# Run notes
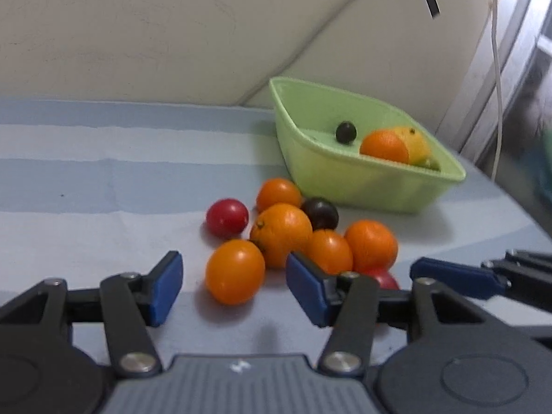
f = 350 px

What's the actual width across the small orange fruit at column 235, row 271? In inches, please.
About 1.3 in
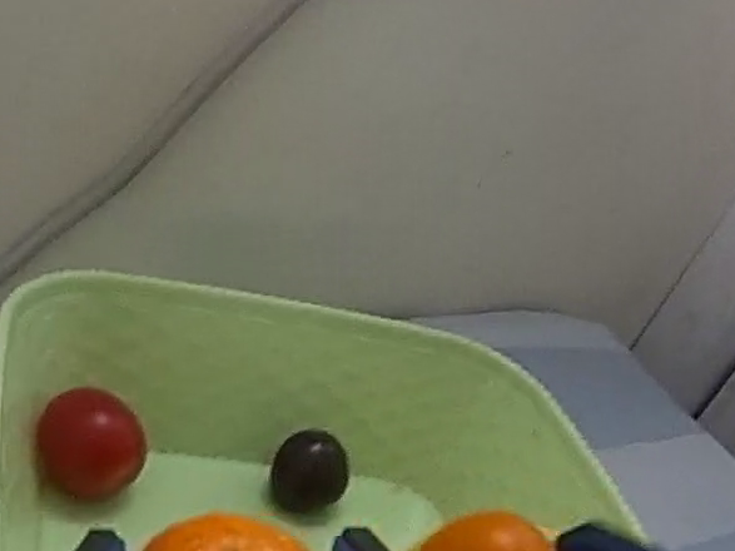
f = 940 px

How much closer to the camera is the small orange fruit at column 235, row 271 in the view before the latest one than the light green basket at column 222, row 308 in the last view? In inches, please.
4.3 in
